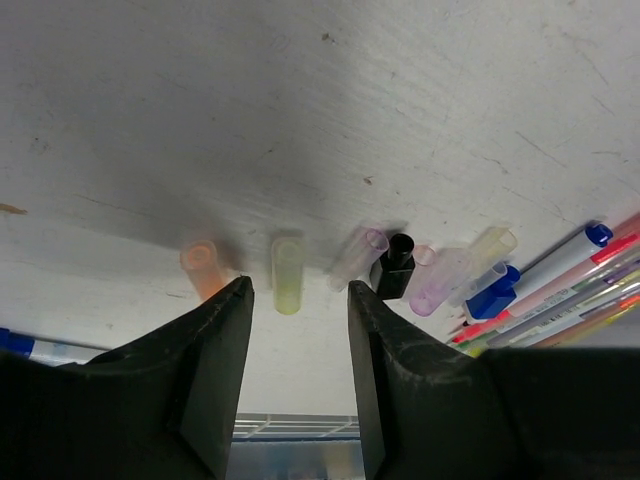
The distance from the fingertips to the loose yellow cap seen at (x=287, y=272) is 0.9 cm.
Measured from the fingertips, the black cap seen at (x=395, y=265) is 3.8 cm away.
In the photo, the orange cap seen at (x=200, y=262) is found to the left of the gripper.
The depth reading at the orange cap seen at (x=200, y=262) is 13.6 cm.
